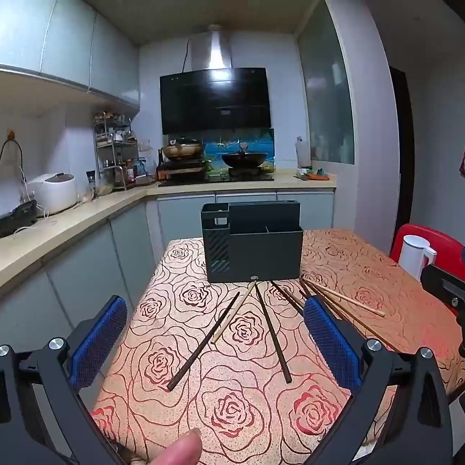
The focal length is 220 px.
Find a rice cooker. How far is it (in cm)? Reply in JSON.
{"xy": [53, 192], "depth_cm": 87.7}
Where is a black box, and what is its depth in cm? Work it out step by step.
Location: (252, 241)
Endpoints: (203, 243), (302, 239)
Apparent size = √((302 − 203)² + (243 − 239)²) = 99 px
Real size ≈ 20.6 cm
Depth = focal length × real size / apparent size = 220 × 20.6 / 99 = 45.8 cm
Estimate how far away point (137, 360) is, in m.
0.285
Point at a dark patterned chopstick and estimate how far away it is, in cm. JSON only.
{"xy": [192, 357], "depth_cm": 28.6}
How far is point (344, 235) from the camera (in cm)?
67.1
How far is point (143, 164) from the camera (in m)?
1.592
